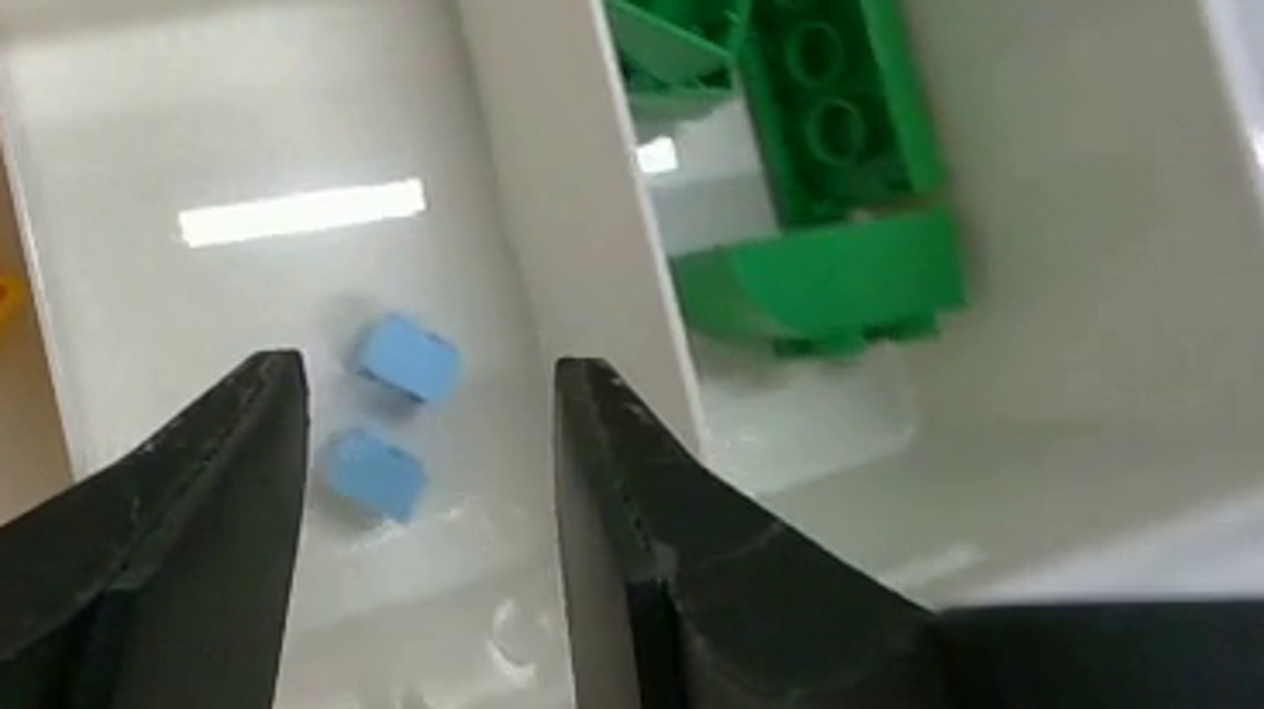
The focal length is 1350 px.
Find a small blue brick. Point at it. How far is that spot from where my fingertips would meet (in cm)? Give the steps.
Where the fingertips would meet: at (446, 386), depth ~ 14.9 cm
Small blue brick: at (397, 349), depth ~ 23.5 cm
Forward = object depth - fingertip depth = 23.5 - 14.9 = 8.6 cm
Right of the fingertips ~ -1.2 cm
Down from the fingertips ~ 0.3 cm
Total distance = sqrt(forward**2 + right**2 + down**2) = sqrt(8.6**2 + (-1.2)**2 + 0.3**2) = 8.7 cm
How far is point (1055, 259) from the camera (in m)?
0.236
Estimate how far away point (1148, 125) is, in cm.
21.3
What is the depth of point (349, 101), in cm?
25.5
